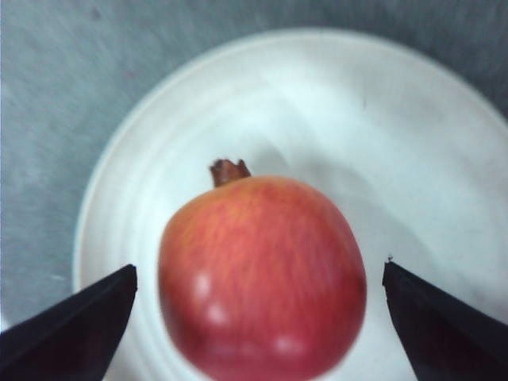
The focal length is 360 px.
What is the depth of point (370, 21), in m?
0.167
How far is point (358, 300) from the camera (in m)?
0.109
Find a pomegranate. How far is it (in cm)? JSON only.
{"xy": [263, 286], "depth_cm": 9.6}
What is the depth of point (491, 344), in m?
0.076
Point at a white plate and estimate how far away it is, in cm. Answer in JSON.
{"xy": [350, 114], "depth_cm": 16.4}
